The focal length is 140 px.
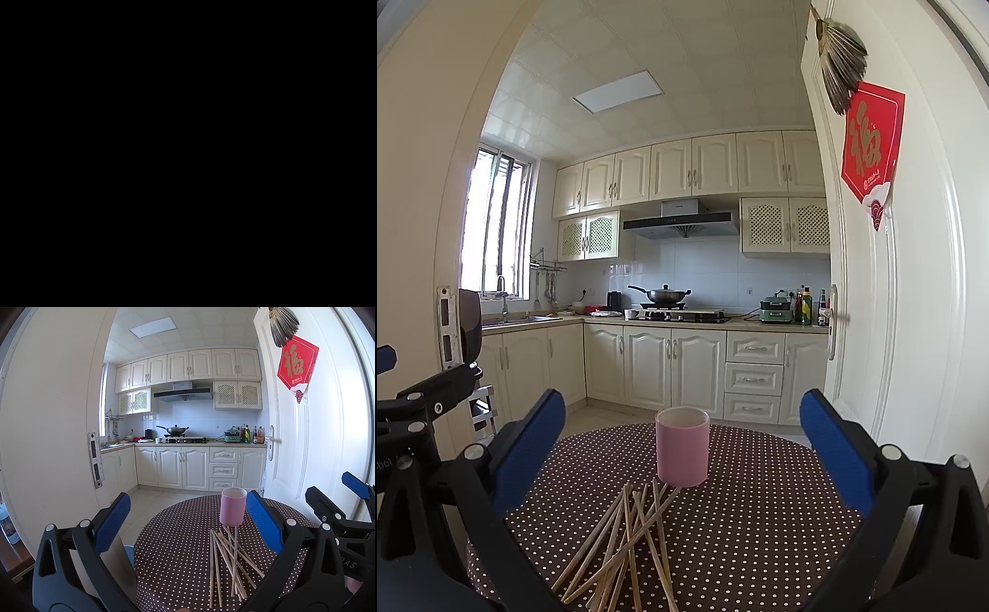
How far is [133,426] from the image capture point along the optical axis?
2.794m

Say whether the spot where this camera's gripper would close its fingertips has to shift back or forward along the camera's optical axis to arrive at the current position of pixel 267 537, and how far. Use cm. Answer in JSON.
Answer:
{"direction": "back", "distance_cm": 5.7}

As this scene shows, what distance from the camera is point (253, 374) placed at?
1.793 metres

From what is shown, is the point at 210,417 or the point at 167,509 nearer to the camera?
the point at 167,509

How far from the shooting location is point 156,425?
8.717 feet

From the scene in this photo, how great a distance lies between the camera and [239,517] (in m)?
0.396

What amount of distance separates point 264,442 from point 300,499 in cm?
151.2

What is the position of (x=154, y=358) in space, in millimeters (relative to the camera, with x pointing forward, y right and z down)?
(2093, -590, -1619)

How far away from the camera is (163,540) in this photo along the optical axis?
0.344 metres

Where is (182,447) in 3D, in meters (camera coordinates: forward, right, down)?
(2.062, -0.088, -0.074)

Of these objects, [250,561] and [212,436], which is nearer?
[250,561]

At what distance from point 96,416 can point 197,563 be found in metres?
0.433

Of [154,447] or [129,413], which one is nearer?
[154,447]

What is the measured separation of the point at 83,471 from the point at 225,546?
37.8cm

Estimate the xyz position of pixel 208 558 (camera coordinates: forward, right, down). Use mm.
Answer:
(278, 47, 253)

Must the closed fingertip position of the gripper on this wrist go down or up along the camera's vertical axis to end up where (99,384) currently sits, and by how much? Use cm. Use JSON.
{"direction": "up", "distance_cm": 21.2}

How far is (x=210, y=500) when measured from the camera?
580 millimetres

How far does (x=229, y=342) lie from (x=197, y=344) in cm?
49.2

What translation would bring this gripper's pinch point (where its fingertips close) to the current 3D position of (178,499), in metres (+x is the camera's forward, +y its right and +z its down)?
(1.896, -0.147, 0.638)

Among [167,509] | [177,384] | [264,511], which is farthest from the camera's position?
[177,384]

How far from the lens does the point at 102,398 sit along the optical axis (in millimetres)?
2116

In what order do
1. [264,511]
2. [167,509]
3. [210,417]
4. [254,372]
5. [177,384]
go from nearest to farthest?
[264,511]
[167,509]
[254,372]
[177,384]
[210,417]

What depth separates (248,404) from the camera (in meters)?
1.993

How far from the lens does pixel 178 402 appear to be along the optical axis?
2.488 metres

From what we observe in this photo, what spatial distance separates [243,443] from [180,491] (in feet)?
3.887

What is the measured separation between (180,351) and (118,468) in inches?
81.08

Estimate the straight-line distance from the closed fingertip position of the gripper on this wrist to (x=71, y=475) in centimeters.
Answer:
25.8
